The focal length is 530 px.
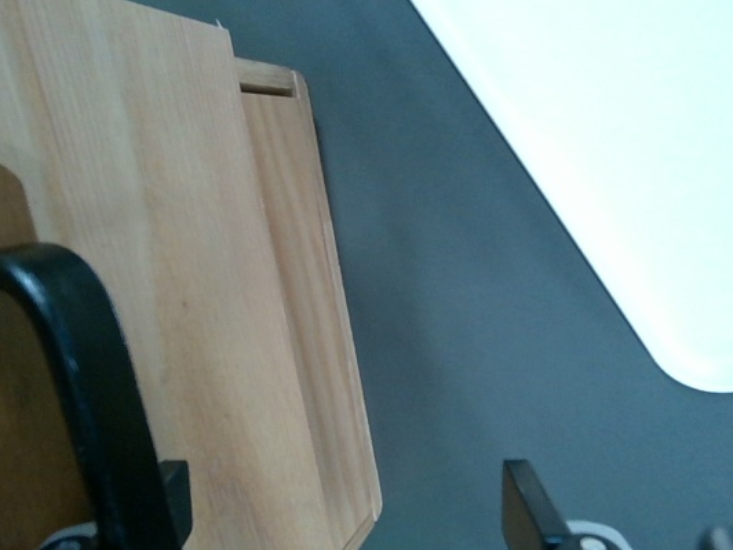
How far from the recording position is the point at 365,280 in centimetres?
38.4

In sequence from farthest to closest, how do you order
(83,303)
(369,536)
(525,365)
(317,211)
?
(369,536) → (317,211) → (525,365) → (83,303)

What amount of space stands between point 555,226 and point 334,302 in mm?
159

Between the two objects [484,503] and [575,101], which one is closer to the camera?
[575,101]

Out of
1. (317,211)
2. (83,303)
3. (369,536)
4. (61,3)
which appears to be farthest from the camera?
(369,536)

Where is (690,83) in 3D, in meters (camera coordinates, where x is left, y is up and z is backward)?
(-0.166, 0.098, -0.269)

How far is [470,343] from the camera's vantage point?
1.174ft

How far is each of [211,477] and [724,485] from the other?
29.8 cm

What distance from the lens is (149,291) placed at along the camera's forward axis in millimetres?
166

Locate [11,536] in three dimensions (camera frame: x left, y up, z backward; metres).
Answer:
(0.080, -0.059, -0.119)

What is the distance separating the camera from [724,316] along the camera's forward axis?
28.4 cm

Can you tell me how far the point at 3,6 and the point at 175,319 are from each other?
9.5 cm

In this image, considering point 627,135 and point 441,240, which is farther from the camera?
point 441,240

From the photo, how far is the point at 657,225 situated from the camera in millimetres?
289

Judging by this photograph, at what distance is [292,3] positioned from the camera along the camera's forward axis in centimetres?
36.0

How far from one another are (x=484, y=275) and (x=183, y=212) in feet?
0.697

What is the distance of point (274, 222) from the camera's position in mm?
323

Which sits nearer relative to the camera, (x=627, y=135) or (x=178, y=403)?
(x=178, y=403)

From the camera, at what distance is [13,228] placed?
0.131 meters

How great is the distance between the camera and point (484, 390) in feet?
1.184

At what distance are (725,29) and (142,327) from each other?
0.296 metres

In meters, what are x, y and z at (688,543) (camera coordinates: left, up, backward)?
(-0.201, -0.168, -0.322)

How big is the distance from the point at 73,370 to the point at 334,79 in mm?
302
